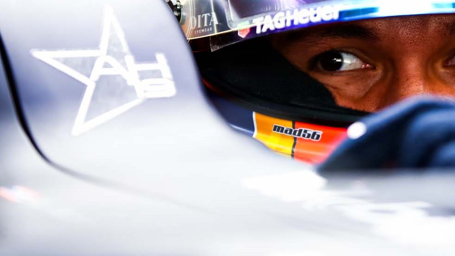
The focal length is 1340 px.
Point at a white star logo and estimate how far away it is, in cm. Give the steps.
Location: (109, 77)
Edge pixels: (30, 51), (175, 85)
Size in pixels = √((175 − 30)² + (85 − 51)²) = 149 px
Real size ≈ 6.2 cm
Depth = focal length × real size / size in pixels = 1340 × 6.2 / 149 = 55.8 cm
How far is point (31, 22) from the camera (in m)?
0.56
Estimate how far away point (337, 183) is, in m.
0.52
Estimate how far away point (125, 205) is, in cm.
50.3
